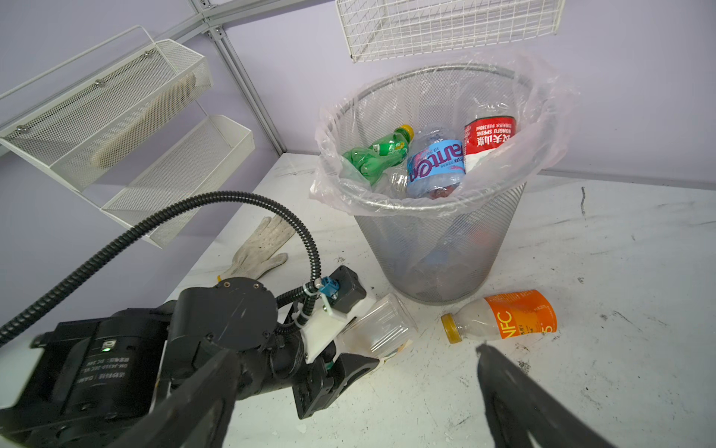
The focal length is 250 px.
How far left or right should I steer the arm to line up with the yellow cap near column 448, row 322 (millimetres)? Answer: Right 148 millimeters.
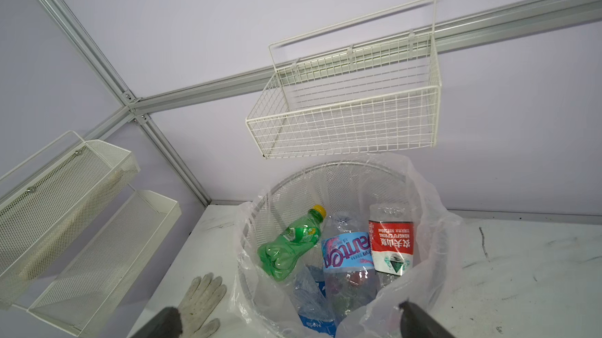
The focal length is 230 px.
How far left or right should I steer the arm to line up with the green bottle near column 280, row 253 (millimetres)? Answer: Left 6 millimeters.
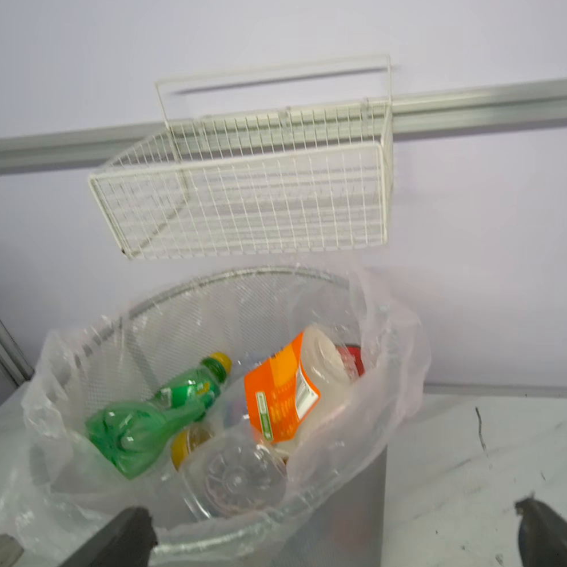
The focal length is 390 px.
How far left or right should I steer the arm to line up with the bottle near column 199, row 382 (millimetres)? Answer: Left 116 millimeters.
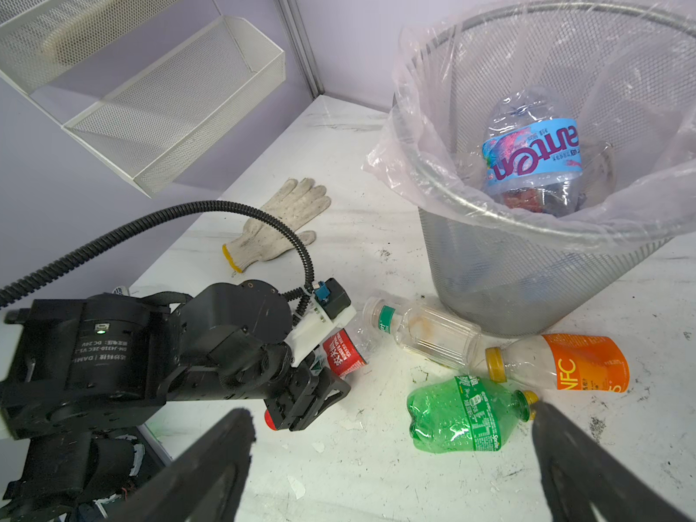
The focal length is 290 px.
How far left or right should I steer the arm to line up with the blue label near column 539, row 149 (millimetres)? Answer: Right 146 millimeters.
